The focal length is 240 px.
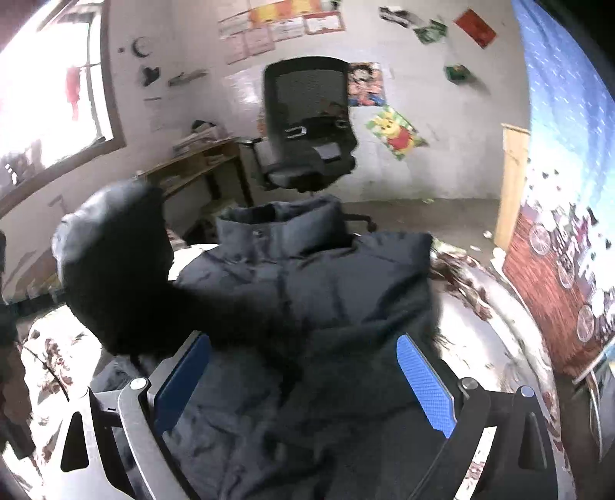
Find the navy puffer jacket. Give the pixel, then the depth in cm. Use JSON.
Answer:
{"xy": [308, 292], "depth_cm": 29.3}

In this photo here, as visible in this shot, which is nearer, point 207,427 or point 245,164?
point 207,427

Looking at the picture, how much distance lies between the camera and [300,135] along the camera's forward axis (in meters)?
0.87

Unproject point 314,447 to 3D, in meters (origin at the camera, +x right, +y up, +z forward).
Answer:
(0.011, -0.182, 0.188)

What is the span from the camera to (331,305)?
270 mm

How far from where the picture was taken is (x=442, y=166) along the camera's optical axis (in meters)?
1.52

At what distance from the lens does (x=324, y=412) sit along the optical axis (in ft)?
0.69

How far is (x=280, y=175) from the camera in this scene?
1.00 metres

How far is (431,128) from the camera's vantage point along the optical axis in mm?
1370

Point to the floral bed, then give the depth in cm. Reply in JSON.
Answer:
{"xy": [496, 319], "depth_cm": 24.7}

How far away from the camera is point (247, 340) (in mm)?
264

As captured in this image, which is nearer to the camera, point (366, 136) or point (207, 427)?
point (207, 427)

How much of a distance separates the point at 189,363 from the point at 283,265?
32.9cm

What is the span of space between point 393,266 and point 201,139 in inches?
66.05

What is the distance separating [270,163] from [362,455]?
42.62 inches

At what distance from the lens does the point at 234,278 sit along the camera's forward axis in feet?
1.37

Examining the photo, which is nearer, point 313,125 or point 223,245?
point 223,245

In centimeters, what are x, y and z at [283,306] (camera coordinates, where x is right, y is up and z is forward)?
(-2.4, -4.8, 28.3)

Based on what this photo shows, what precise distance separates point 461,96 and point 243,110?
1.72 m
